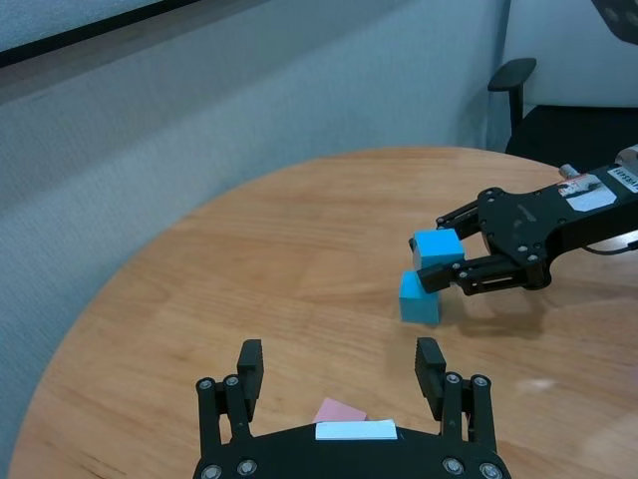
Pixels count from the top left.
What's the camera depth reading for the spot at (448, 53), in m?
1.014 meters.
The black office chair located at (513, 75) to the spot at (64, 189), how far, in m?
1.145 meters.
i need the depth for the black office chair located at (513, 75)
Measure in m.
1.092 meters.
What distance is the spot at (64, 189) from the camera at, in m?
0.434 meters.
